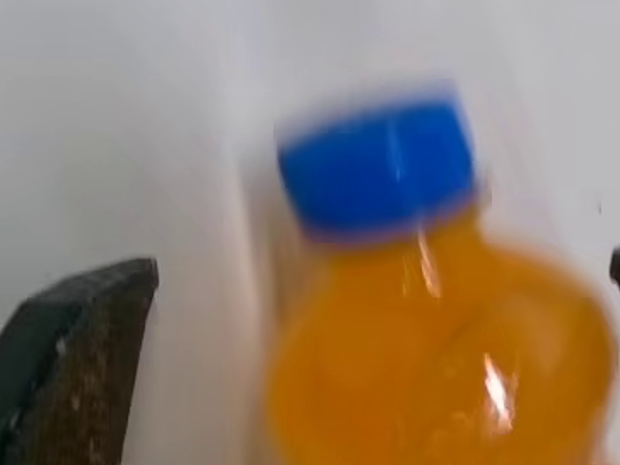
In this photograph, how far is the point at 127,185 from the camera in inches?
4.34

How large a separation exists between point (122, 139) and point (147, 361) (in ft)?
0.120

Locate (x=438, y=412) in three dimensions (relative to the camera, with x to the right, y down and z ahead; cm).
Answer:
(1.7, 2.4, 9.1)

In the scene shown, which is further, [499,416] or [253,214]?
[253,214]

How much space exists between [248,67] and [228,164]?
0.018m

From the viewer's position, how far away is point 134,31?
0.110 m

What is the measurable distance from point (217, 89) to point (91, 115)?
0.074 feet

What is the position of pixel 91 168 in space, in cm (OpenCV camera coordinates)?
(-3.5, -1.0, 10.7)

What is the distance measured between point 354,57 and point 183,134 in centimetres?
4.0

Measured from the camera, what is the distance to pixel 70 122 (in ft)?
0.344

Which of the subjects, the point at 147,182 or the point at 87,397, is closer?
the point at 87,397

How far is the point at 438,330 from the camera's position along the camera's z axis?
9.4 cm

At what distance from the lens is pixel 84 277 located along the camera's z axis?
0.283 ft

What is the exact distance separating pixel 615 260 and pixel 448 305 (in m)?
0.026

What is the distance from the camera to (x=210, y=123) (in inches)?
4.62

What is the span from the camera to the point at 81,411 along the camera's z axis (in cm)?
7.4

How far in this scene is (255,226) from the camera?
0.401ft

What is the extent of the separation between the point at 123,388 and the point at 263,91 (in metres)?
0.060

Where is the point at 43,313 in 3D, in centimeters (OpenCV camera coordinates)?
(-2.9, 0.9, 7.5)

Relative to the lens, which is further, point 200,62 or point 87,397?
point 200,62

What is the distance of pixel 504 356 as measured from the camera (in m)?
0.093
